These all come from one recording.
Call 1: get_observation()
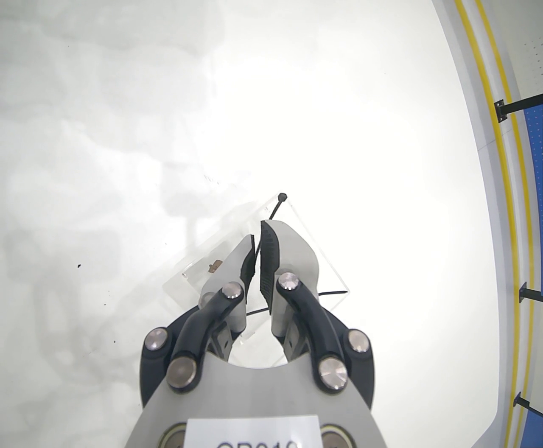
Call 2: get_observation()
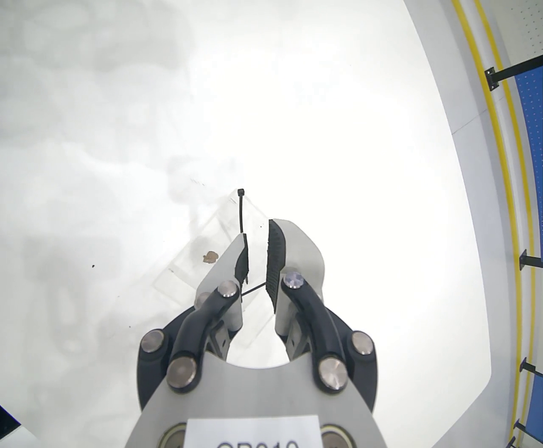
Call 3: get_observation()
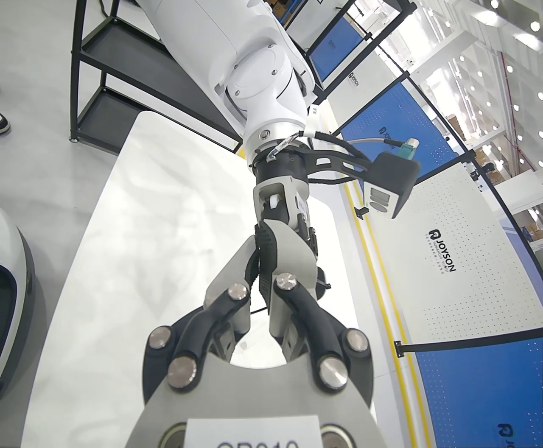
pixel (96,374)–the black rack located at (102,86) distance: 122.0 cm
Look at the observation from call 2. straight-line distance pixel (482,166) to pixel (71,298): 199.5 cm
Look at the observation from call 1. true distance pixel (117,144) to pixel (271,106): 11.9 cm
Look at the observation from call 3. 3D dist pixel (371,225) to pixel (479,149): 499.9 cm
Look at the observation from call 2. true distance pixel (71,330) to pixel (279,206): 21.2 cm
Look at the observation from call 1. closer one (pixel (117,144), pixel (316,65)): pixel (117,144)
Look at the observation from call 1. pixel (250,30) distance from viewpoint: 16.3 cm
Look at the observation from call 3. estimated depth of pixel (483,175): 128.5 cm
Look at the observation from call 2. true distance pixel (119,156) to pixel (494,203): 210.4 cm
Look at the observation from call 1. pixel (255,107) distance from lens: 16.9 cm
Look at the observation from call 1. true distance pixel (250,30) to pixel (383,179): 18.2 cm
